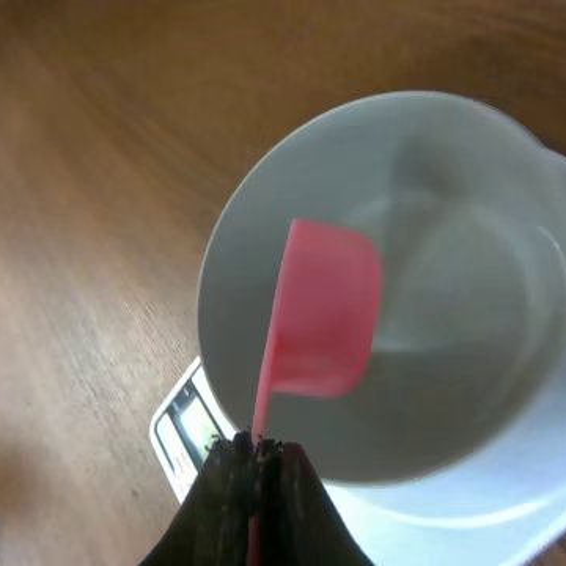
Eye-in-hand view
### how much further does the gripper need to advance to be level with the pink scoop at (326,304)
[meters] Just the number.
0.031

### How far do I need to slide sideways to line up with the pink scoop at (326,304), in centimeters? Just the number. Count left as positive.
-1.3

